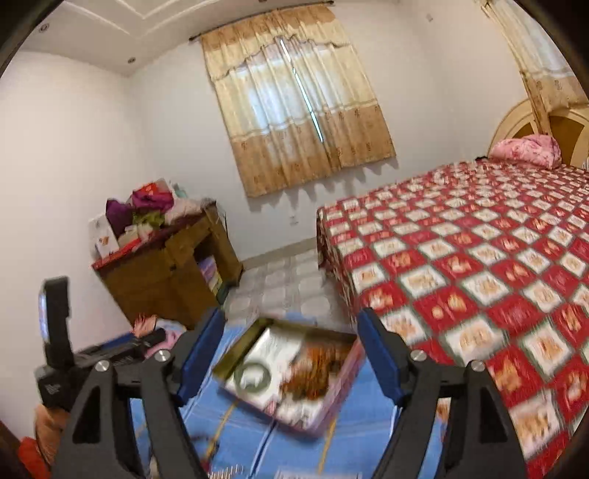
**How far off is pixel (431,297) from whoever took this picture? Tell me briefly.**
From the viewpoint of this photo, pixel (431,297) is 1.1 ft away.

**which one is more distant pixel (328,305) or pixel (472,237)
Tell me briefly.**
Of pixel (328,305) and pixel (472,237), the one sitting further away is pixel (328,305).

**In terms of distance to the camera, which is greater: pixel (232,399) or pixel (281,201)? Tell me briefly.**
As for pixel (232,399) and pixel (281,201), the farther away is pixel (281,201).

**how about pixel (321,189), is it farther than 3 ft from the camera
Yes or no?**
yes

**What's the camera depth reading for pixel (316,79)? Tell me briefly.**
Pixel (316,79) is at a depth of 5.4 ft.

**Taking depth into account, what's the distance between pixel (328,305) and pixel (316,79)? Tell me briefly.**
Going straight from pixel (328,305) to pixel (316,79) covers 6.4 ft.

